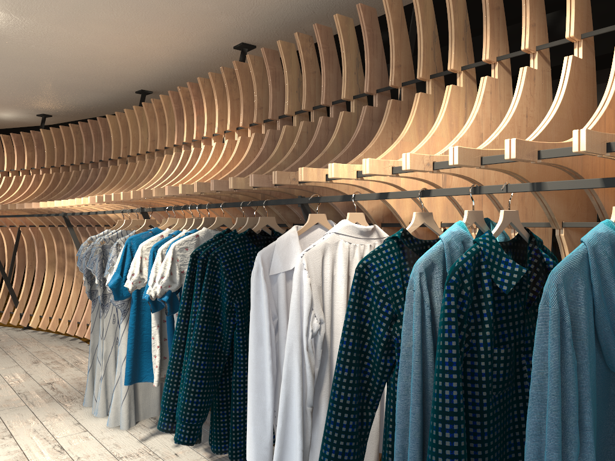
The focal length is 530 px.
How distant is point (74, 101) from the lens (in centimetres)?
625

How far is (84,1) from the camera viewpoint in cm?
347

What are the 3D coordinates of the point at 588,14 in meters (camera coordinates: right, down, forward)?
(1.12, -0.83, 2.13)

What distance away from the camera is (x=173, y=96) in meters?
4.74

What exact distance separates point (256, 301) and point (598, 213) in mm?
1276

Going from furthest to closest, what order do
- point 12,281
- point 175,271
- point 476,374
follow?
point 12,281, point 175,271, point 476,374

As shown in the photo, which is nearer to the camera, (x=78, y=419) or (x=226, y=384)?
(x=226, y=384)

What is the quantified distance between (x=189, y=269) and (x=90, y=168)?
425cm

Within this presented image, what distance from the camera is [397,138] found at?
2549 millimetres

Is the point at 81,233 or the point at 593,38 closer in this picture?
the point at 593,38

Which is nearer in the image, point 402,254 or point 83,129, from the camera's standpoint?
point 402,254

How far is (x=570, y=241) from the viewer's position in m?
2.03

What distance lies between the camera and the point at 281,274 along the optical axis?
213 cm

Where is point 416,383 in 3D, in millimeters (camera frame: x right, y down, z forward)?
(300, 446, 1467)

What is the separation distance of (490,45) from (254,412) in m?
1.84

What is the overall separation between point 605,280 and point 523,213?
3.10 feet

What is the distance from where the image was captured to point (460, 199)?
7.23 ft

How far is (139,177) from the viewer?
5121 mm

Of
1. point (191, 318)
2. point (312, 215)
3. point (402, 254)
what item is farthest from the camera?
point (191, 318)

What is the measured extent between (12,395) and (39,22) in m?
2.82

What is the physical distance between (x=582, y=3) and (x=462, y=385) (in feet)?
5.20

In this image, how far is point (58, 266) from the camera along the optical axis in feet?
21.3

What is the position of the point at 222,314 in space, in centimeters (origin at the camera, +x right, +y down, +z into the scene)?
(-39, 42, 242)
